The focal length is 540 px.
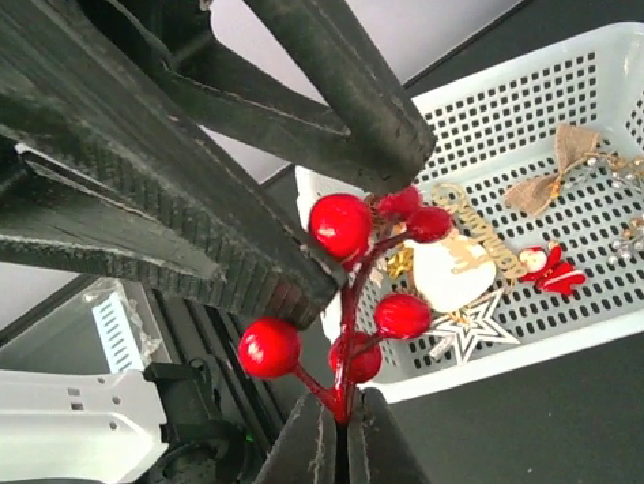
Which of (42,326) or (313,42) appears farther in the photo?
(42,326)

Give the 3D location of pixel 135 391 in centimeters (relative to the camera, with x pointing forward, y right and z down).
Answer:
(37.6, -13.1, 10.5)

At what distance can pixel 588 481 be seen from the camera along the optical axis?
405mm

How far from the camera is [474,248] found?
19.51 inches

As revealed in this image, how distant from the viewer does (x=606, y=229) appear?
0.48 m

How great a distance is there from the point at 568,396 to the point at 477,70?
388 millimetres

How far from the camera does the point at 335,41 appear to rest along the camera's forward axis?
0.270ft

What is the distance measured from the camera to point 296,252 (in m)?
0.07

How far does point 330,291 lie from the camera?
0.246ft

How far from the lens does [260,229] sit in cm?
6.8

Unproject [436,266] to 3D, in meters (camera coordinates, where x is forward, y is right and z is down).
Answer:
(0.496, 0.106, 0.023)

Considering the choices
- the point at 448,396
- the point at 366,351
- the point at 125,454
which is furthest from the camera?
the point at 448,396

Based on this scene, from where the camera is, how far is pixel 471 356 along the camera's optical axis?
46.8 centimetres

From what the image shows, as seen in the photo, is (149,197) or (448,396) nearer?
(149,197)

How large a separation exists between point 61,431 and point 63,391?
26 millimetres

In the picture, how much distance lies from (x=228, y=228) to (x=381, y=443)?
0.115 feet

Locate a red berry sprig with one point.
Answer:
(358, 270)

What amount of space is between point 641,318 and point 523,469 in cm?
15.9
